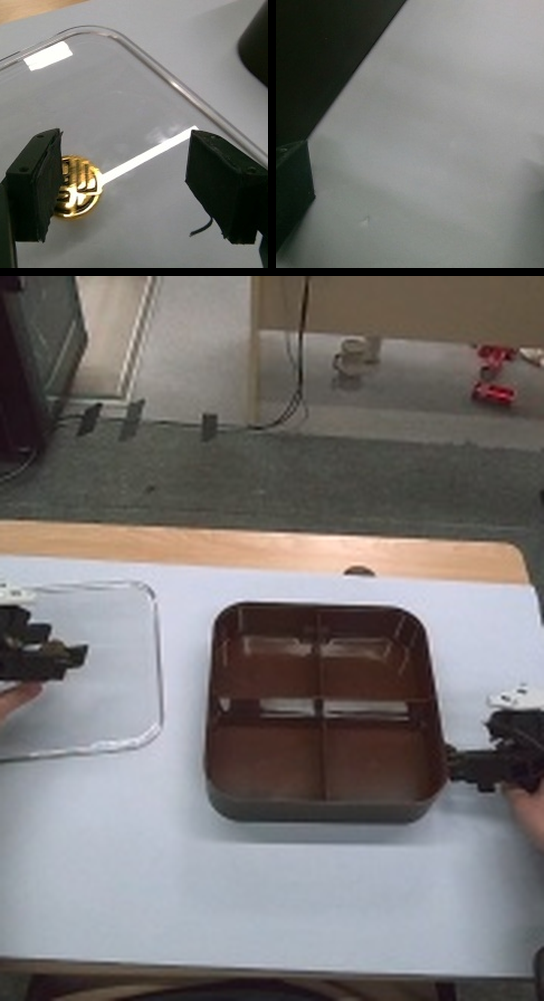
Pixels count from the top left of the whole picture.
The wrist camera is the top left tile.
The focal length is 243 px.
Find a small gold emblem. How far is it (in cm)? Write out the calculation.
Pixel: (83, 185)
Edges: (76, 217), (84, 159)
Size in the image = sqrt((84 - 76)^2 + (217 - 159)^2) = 59 px
Actual size: about 3.1 cm
Distance = focal length * actual size / size in the image = 243 * 3.1 / 59 = 12.8 cm
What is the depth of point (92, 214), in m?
0.150
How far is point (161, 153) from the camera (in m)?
0.174
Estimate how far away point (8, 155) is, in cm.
16.5
